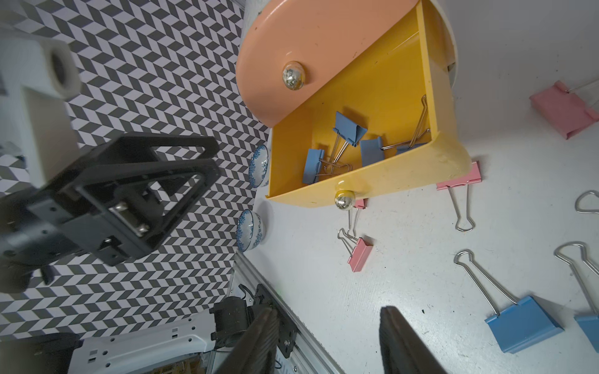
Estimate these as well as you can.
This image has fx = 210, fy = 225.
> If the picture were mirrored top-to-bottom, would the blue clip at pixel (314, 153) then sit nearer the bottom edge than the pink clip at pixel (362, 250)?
yes
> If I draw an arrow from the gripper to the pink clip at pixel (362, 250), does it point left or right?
right
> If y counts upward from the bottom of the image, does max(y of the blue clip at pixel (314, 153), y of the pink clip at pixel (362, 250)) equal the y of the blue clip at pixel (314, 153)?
yes
